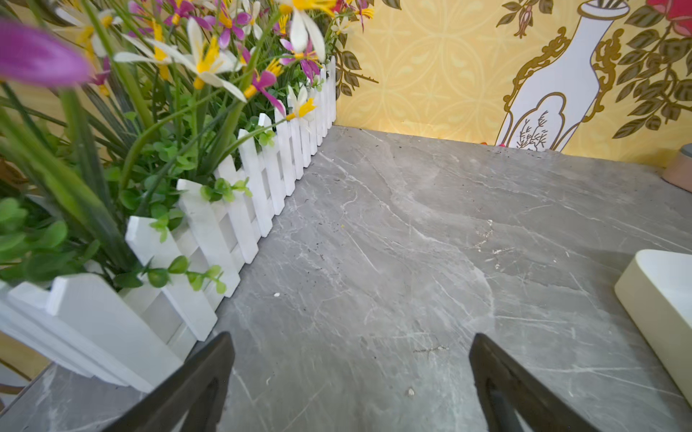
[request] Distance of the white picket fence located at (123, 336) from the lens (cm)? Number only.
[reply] 12.6
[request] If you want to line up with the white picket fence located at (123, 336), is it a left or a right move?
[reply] left
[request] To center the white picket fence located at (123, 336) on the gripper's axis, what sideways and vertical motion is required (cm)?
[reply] left by 11.7, then down by 2.4
